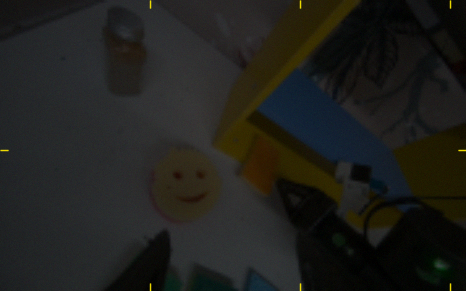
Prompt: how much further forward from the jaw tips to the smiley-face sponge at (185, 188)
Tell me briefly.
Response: About 12.3 centimetres, forward only.

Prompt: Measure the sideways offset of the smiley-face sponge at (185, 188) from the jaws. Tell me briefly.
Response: Something like 6.5 centimetres to the left.

